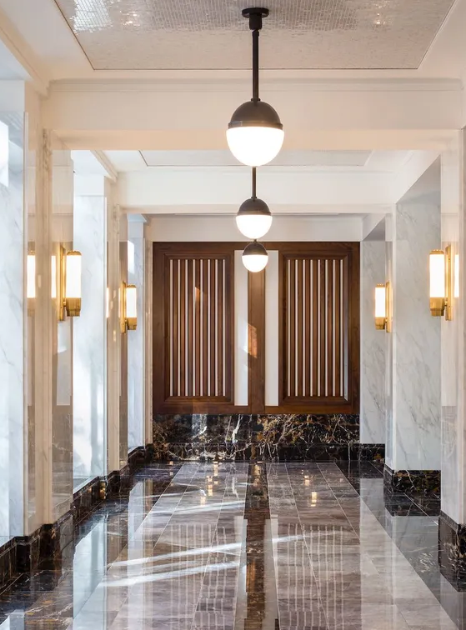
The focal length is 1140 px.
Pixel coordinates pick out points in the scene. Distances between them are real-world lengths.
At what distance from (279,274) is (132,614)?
415 inches

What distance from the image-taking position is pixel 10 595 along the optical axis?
278 inches

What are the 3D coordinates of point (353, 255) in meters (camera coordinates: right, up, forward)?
(1.77, 0.87, 16.67)

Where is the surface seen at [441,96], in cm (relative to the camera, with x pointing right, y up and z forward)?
(150, 157, 809)

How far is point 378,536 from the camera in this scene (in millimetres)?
9314

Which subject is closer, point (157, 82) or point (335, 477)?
point (157, 82)

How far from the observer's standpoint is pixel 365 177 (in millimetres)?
12702

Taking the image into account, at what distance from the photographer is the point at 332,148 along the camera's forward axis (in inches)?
356

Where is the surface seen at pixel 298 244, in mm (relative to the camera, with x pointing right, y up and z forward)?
(952, 1032, 16665)

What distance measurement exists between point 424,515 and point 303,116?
4216 mm

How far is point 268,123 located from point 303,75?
6.57 feet

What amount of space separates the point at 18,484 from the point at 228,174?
6.15 m

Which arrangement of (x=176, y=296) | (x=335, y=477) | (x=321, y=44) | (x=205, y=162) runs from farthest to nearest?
(x=176, y=296) > (x=335, y=477) > (x=205, y=162) > (x=321, y=44)

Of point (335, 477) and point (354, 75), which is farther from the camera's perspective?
point (335, 477)

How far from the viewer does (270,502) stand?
11.5m

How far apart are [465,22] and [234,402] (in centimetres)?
1065

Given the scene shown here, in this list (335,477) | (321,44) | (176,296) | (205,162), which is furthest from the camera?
(176,296)

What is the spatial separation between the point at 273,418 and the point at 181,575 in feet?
29.7

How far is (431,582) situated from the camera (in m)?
7.43

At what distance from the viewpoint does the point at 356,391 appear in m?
16.7

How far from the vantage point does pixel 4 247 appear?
7556 millimetres

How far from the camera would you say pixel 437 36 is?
6918 mm
